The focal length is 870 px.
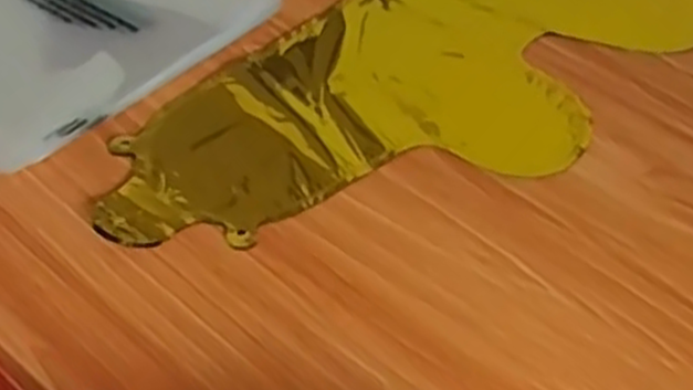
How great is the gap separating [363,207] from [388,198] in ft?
0.049

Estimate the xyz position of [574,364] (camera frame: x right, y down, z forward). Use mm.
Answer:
(104, 77, 394)

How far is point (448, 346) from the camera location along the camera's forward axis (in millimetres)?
402

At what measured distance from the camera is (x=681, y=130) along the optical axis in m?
0.509

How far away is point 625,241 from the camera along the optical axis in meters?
0.445

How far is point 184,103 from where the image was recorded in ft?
1.656

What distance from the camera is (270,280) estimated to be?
16.64 inches

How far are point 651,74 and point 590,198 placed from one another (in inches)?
5.00

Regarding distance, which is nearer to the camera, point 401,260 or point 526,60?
point 401,260

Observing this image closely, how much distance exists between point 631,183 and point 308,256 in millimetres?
184

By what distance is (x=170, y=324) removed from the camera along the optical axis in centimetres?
40.4

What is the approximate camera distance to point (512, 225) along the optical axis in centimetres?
44.7

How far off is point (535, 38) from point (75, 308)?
32.7cm

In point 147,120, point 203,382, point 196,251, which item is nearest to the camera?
point 203,382

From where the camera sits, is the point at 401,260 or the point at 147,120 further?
the point at 147,120

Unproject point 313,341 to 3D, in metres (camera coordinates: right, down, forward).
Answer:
(-0.015, 0.068, 0.404)

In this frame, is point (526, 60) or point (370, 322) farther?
point (526, 60)

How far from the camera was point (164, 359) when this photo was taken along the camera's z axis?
393 millimetres

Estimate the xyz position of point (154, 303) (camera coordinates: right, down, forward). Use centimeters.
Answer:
(-8.8, 5.0, 41.0)

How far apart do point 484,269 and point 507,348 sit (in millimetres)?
46

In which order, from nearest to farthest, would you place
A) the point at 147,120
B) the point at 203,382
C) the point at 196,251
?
1. the point at 203,382
2. the point at 196,251
3. the point at 147,120

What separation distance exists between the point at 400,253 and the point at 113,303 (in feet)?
0.454

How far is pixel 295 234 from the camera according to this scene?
44.0 centimetres
